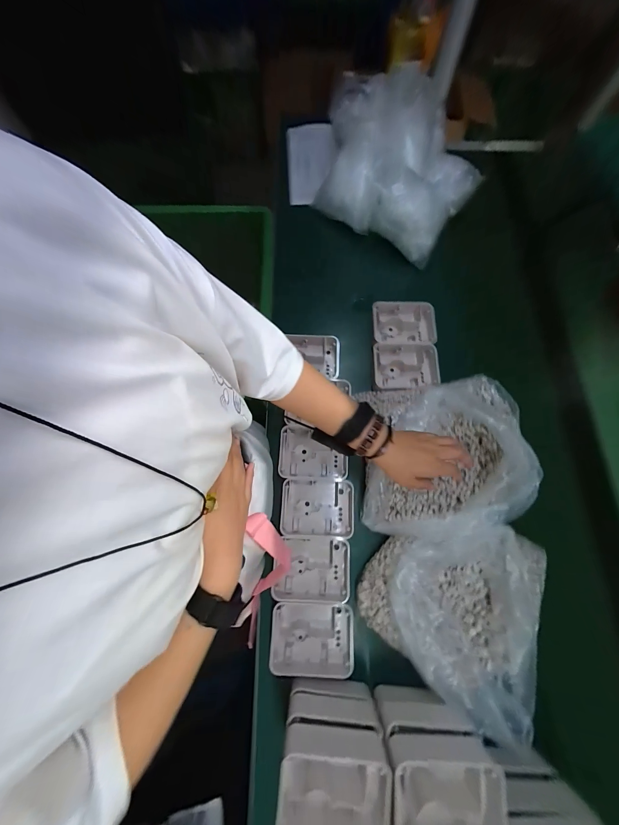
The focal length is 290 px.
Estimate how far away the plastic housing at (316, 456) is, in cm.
56.5
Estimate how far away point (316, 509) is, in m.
0.518
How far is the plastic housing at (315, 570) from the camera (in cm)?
50.7
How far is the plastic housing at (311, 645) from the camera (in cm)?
47.9
